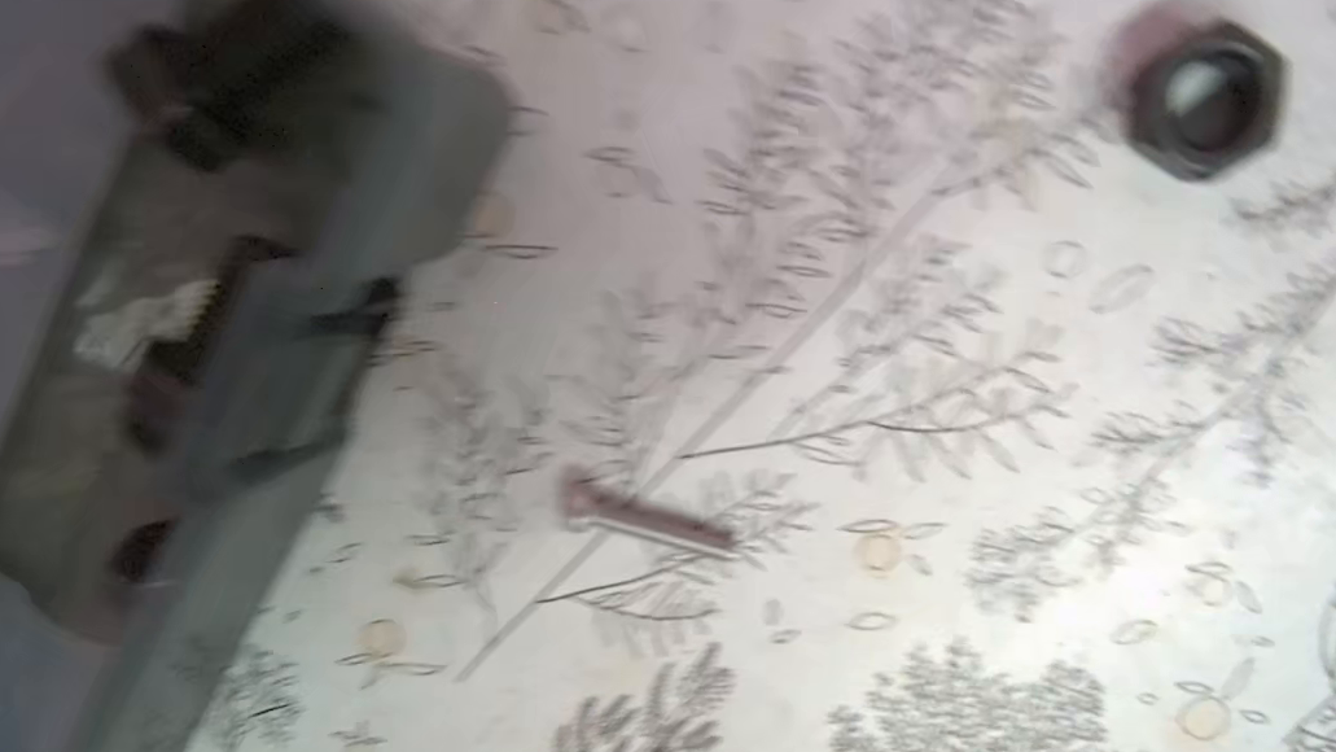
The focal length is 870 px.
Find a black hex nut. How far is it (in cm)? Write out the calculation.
Position in the image: (1209, 91)
Edges: (1176, 46), (1241, 159)
Apparent span = √((1241 - 1176)² + (159 - 46)²) = 130 px
Physical span ≈ 2.1 cm
Distance from the camera = focal length × physical span / apparent span = 870 × 2.1 / 130 = 14.1 cm
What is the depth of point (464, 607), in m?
0.177
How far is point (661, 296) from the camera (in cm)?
15.8
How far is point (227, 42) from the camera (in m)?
0.146
